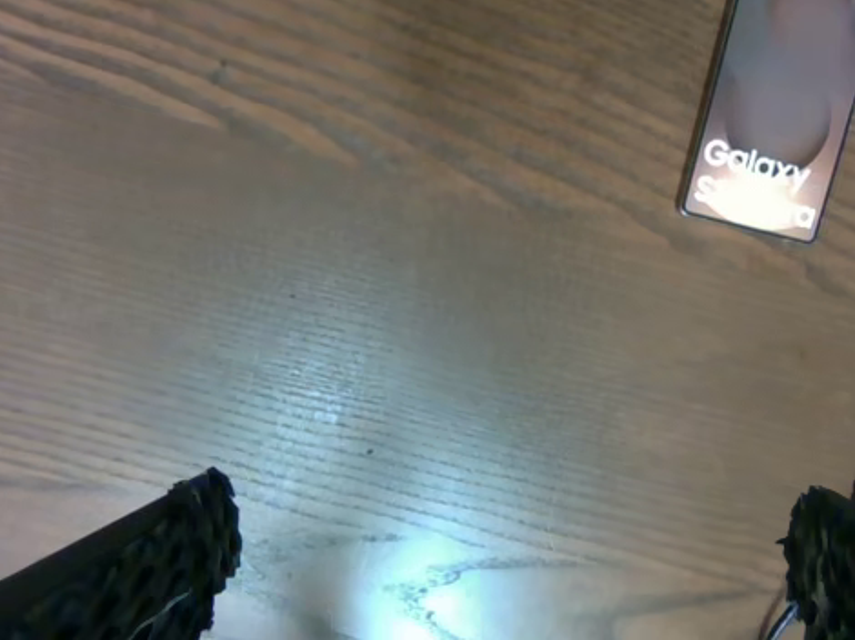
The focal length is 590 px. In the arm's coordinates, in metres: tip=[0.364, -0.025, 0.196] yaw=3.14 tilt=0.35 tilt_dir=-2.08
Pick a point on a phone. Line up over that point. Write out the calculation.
Phone: pixel (797, 33)
Where the gripper would land: (438, 320)
Offset right in the picture ≈ 0.176 m
Offset up in the picture ≈ 0.141 m
Picture right, in the arm's axes = (cos(yaw), sin(yaw)) = (cos(3.14), sin(3.14)) = (-1.000, 0.002)
Picture up, in the arm's axes = (-sin(yaw), cos(yaw)) = (-0.002, -1.000)
Move = offset right × picture right + offset up × picture up = 0.176 × (-1.000, 0.002) + 0.141 × (-0.002, -1.000) = (-0.176, -0.141) m
Target = tip + move = (0.364, -0.025) + (-0.176, -0.141) = (0.188, -0.166) m
Distance to move = √((-0.176)² + (-0.141)²) = 0.226 m
Lined up before moving (within 0.02 m)? 0.226 ≥ 0.02, so no
